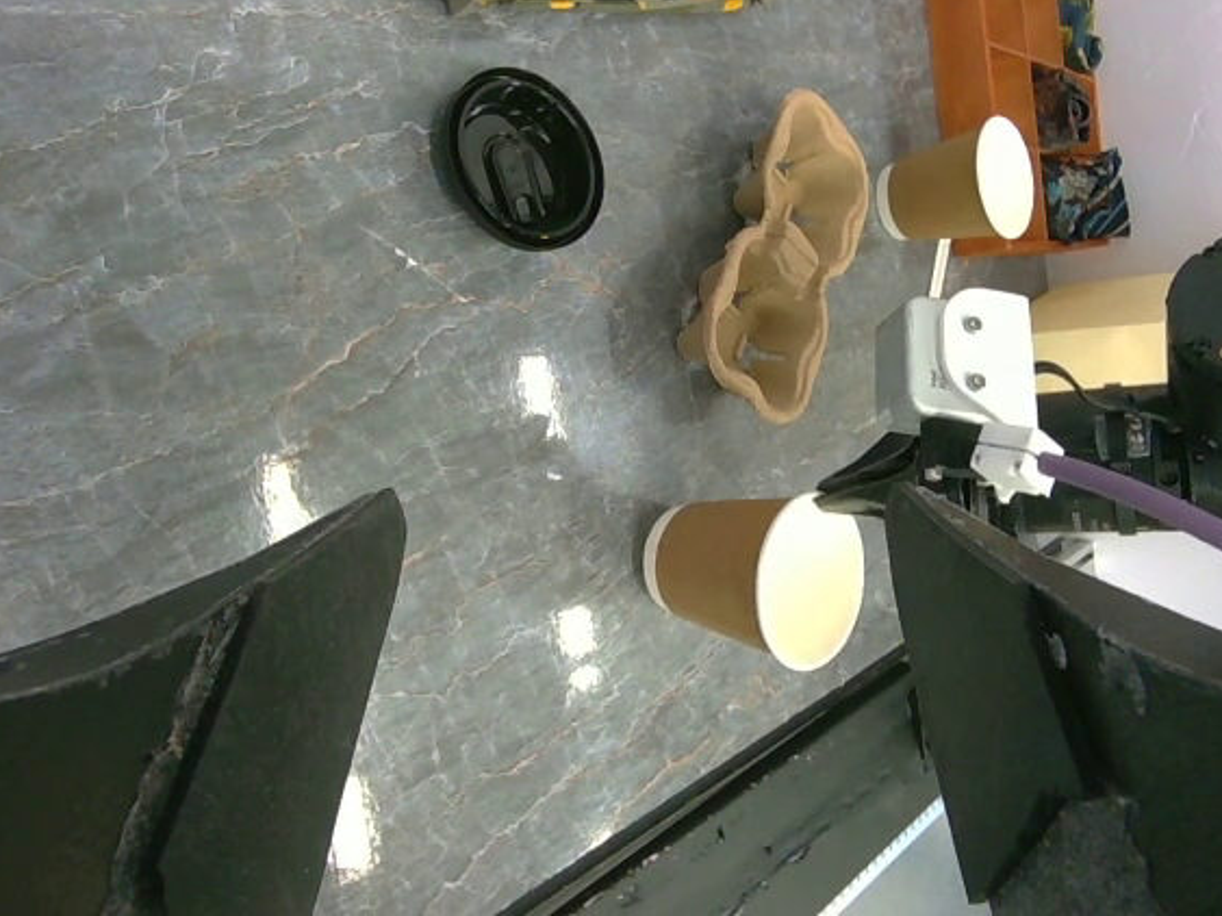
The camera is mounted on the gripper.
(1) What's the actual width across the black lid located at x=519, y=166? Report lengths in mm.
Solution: 88 millimeters
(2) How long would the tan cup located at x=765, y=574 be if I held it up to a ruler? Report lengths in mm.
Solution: 113 millimeters
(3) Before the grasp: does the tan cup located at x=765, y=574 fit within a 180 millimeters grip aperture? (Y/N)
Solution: Y
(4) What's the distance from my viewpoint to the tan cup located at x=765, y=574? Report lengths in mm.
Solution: 402 millimeters
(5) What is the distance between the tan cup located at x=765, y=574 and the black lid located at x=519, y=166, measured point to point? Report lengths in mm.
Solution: 234 millimeters
